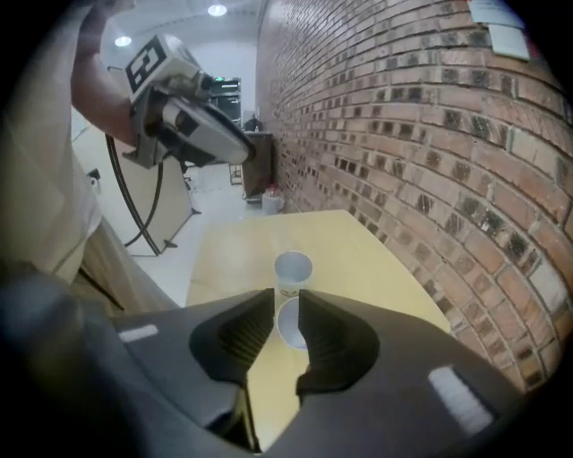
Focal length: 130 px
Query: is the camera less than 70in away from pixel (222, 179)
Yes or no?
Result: No.
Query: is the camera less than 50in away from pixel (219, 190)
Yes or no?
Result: No.
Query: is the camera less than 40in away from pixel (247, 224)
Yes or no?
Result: Yes.
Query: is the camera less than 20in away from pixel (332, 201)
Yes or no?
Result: No.
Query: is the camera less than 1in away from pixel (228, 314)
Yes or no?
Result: No.
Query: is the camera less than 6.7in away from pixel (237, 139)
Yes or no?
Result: Yes.
